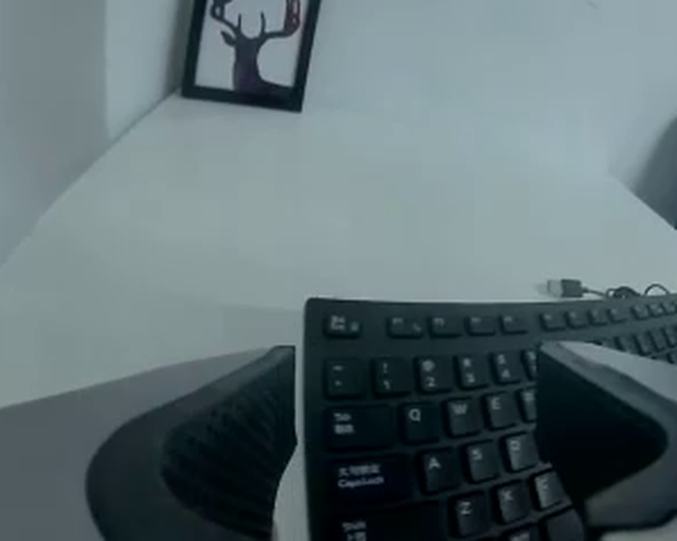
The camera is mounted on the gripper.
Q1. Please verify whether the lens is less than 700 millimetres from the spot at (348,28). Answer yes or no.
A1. Yes

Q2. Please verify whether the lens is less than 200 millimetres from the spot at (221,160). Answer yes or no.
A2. No

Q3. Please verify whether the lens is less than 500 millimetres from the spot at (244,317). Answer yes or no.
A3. Yes

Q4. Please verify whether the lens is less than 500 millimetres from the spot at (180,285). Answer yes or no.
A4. Yes

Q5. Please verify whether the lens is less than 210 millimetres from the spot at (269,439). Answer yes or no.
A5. Yes

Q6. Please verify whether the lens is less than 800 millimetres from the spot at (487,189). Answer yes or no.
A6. Yes

